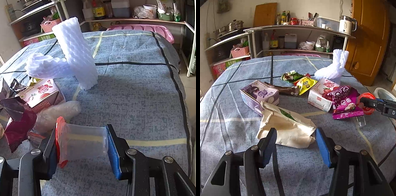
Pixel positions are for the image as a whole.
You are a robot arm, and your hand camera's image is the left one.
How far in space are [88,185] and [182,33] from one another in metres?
1.38

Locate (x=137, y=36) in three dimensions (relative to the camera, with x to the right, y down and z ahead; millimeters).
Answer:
(115, -169, 311)

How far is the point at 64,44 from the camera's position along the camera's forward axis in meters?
0.14

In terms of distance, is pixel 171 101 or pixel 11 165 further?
pixel 171 101

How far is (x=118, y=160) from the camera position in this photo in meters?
0.07

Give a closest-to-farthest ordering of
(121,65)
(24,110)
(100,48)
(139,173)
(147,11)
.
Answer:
1. (139,173)
2. (24,110)
3. (121,65)
4. (100,48)
5. (147,11)

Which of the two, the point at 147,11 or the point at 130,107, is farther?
the point at 147,11

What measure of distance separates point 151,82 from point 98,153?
0.449ft

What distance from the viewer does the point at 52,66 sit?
146mm

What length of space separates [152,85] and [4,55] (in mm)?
1480

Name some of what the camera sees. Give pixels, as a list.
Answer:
- clear plastic cup (85, 140)

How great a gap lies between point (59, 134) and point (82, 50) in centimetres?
11.5

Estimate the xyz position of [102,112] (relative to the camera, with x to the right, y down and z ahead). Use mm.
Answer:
(6, 19, 166)

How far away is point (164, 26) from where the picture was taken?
875 mm

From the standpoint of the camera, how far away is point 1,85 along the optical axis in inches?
8.52

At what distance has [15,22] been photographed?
3.183 feet

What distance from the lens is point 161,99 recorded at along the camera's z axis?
16.0cm

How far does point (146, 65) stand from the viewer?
0.724 ft
